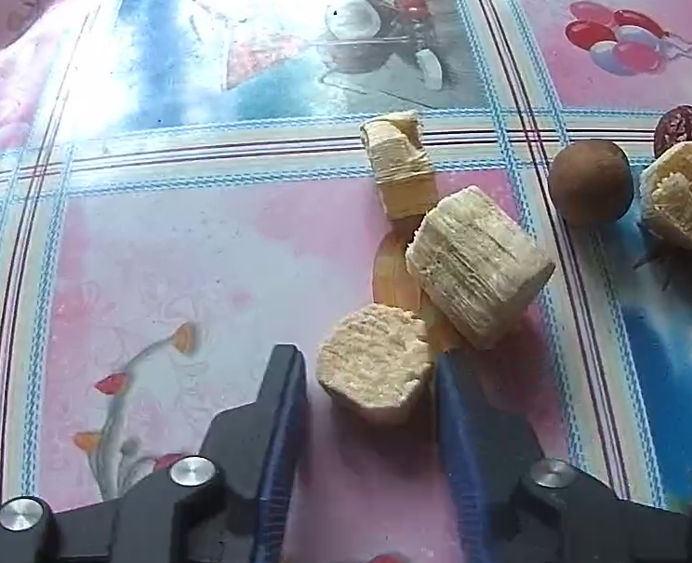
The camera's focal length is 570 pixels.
From the viewpoint of this photo, the spot at [630, 345] is 0.13 metres away.
The pale cut chunk near [373, 362] is at a depth of 0.12 metres.
Relative to the camera, the spot at [339, 35] sits at a depth of 0.18 metres.
From the lens, the spot at [63, 538] is about 0.07 metres away.
